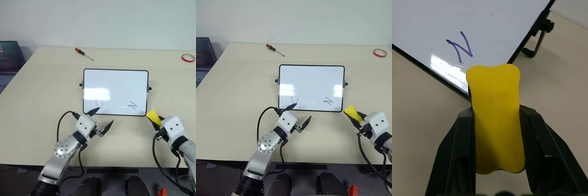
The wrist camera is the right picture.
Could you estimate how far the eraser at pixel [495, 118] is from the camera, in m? 0.090 meters
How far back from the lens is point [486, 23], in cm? 19.8 centimeters
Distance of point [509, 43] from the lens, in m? 0.190 meters
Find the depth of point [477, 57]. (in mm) 188 millimeters
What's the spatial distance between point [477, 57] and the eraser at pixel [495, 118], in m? 0.115 meters
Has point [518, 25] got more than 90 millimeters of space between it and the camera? Yes
